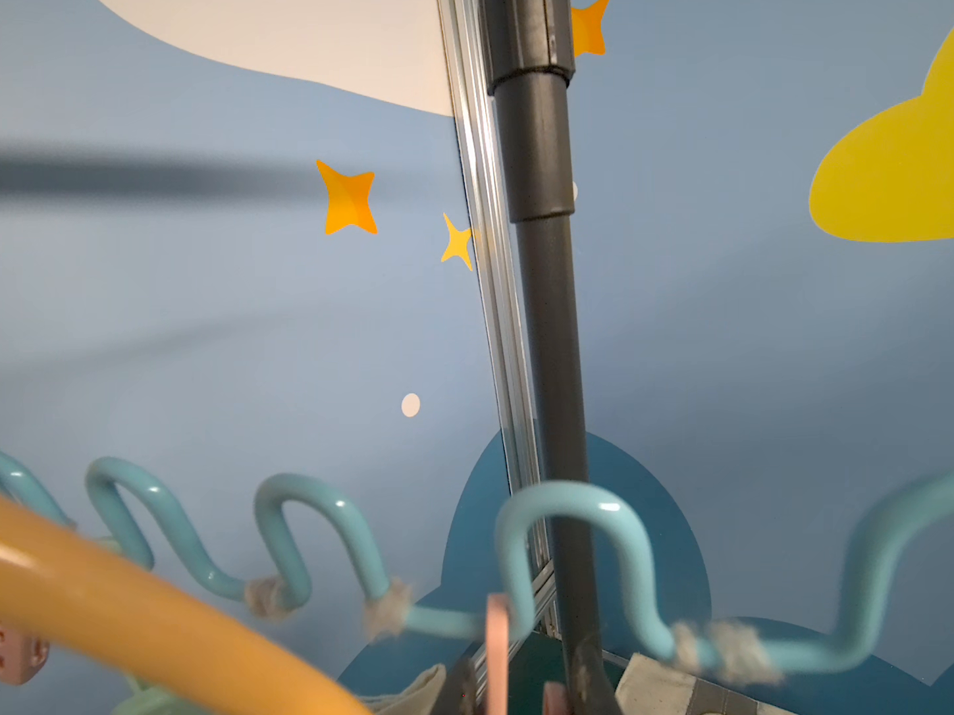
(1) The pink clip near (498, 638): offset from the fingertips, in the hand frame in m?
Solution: 0.004 metres to the left, then 0.011 metres up, then 0.003 metres back
